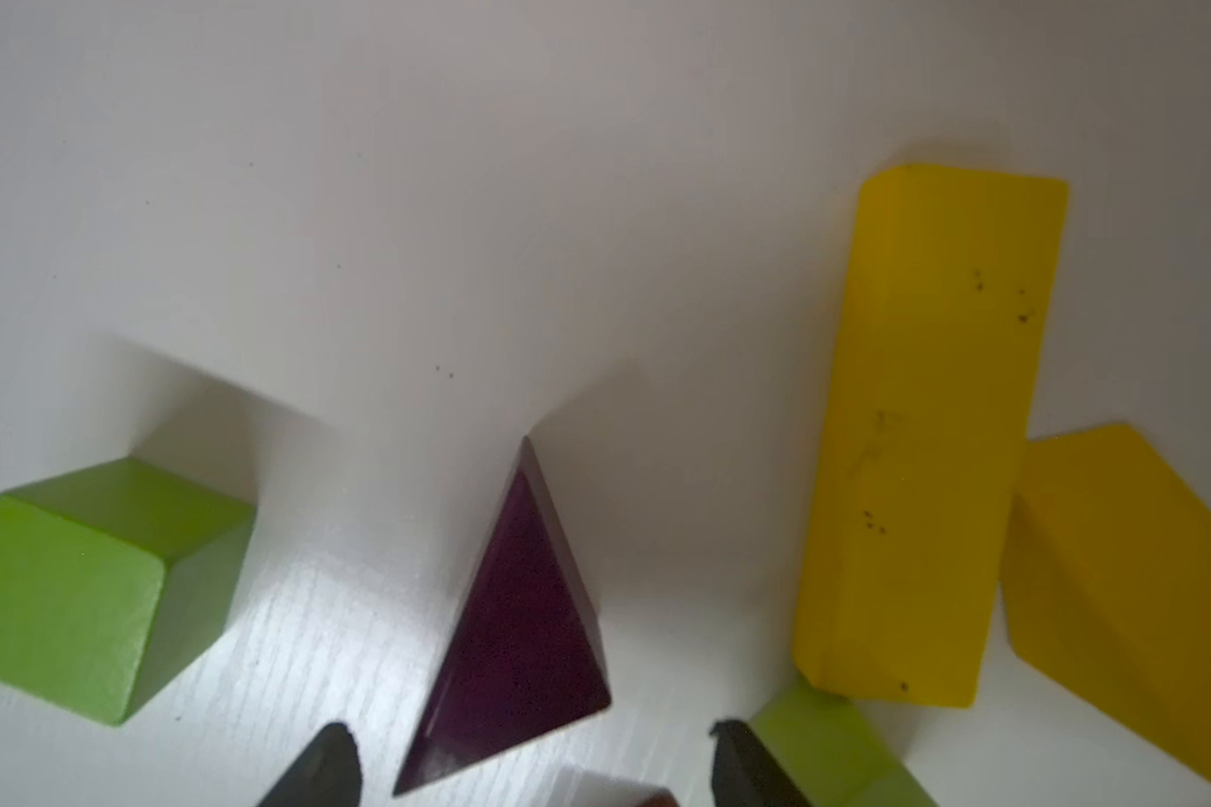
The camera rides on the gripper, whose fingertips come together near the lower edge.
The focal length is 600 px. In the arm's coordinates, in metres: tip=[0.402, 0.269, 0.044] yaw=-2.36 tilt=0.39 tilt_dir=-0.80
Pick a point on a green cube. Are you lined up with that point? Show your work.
Green cube: at (111, 557)
Spot straight below the gripper: (529, 724)
Offset right in the picture ~ -0.070 m
Offset up in the picture ~ 0.029 m
Picture right, in the arm's axes = (cos(yaw), sin(yaw)) = (cos(-2.36), sin(-2.36)) = (-0.710, -0.704)
Picture up, in the arm's axes = (-sin(yaw), cos(yaw)) = (0.704, -0.710)
Move = offset right * picture right + offset up * picture up = -0.070 * (-0.710, -0.704) + 0.029 * (0.704, -0.710) = (0.070, 0.029) m
Target = tip + move = (0.402, 0.269) + (0.070, 0.029) = (0.472, 0.298) m
Length of the move = sqrt(0.070**2 + 0.029**2) = 0.076 m
Lined up (within 0.02 m)? 0.076 >= 0.02, so no
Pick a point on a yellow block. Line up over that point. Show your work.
Yellow block: at (955, 249)
Spot straight below the gripper: (529, 724)
Offset right in the picture ~ 0.077 m
Offset up in the picture ~ 0.079 m
Picture right, in the arm's axes = (cos(yaw), sin(yaw)) = (cos(-2.36), sin(-2.36)) = (-0.710, -0.704)
Picture up, in the arm's axes = (-sin(yaw), cos(yaw)) = (0.704, -0.710)
Move = offset right * picture right + offset up * picture up = 0.077 * (-0.710, -0.704) + 0.079 * (0.704, -0.710) = (0.001, -0.110) m
Target = tip + move = (0.402, 0.269) + (0.001, -0.110) = (0.403, 0.159) m
Length of the move = sqrt(0.001**2 + (-0.110)**2) = 0.110 m
Lined up to begin with (within 0.02 m)? 0.110 >= 0.02, so no
